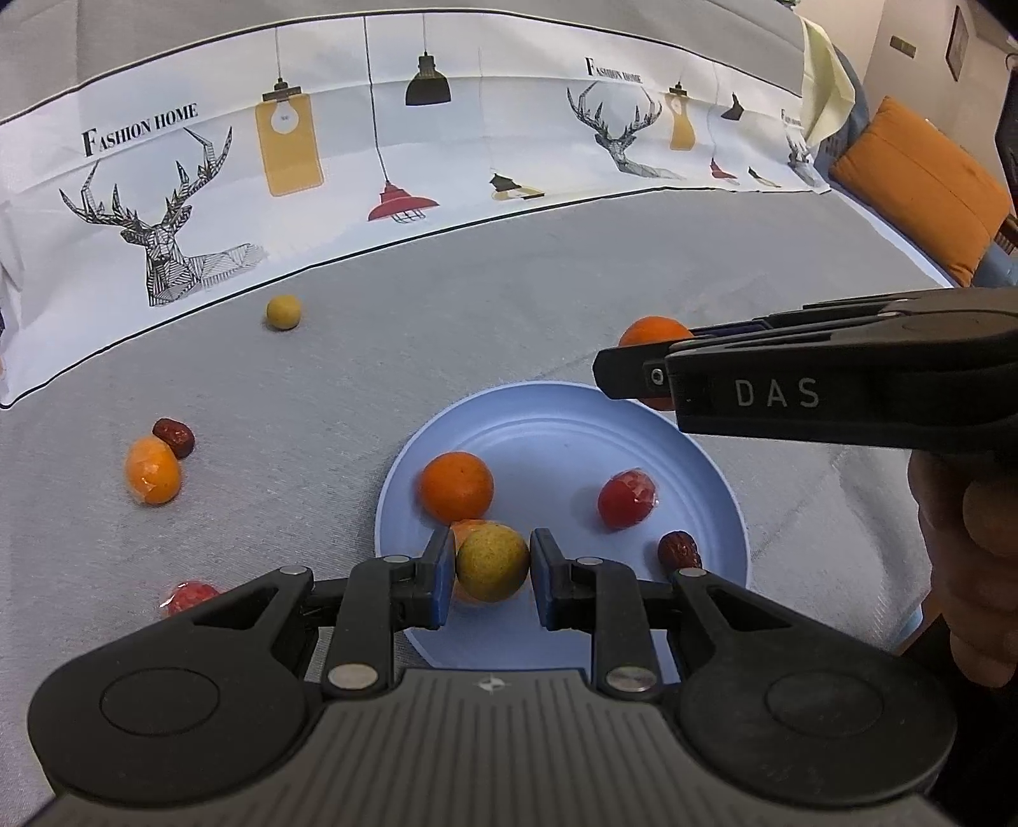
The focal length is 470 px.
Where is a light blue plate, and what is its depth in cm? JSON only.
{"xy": [560, 423], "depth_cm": 29.0}
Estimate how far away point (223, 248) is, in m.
0.385
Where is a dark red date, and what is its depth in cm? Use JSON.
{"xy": [678, 549], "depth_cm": 23.0}
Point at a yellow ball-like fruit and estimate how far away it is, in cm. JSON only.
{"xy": [284, 312], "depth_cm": 32.0}
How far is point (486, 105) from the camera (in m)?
0.481
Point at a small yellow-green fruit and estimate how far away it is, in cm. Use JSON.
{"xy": [492, 560], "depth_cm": 13.3}
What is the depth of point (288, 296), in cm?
32.4
